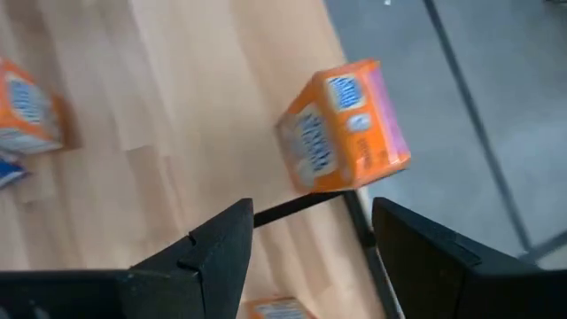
### What's the gripper-frame vertical offset between the gripper's line and the orange box located at <343, 145> (cm)?
up: 0.2 cm

### If we only count the gripper's forward direction, how far is the orange box located at <343, 145> from the fingertips (cm)?
7.1 cm

### Which way to the orange box located at <343, 145> from the tool tip, left or right?
right

